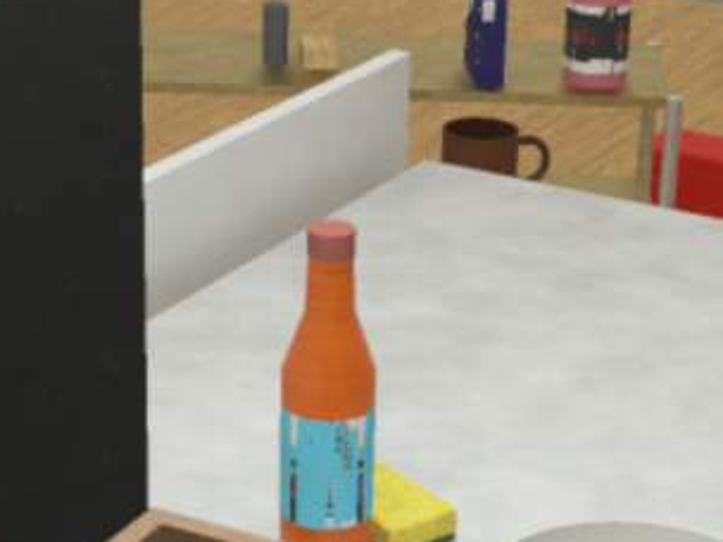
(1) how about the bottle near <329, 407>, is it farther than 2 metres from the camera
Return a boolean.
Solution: False
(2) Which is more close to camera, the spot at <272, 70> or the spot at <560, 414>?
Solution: The spot at <560, 414> is nearer the lens.
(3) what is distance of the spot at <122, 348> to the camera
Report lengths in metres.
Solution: Somewhere near 1.18 metres.
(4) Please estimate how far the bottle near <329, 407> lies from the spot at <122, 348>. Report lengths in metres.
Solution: Close to 0.21 metres.
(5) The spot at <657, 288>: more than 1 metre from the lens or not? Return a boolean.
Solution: True
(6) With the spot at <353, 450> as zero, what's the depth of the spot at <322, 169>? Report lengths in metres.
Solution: Estimated 0.69 metres.
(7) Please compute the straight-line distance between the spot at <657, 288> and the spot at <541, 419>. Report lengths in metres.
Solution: Roughly 0.29 metres in a straight line.
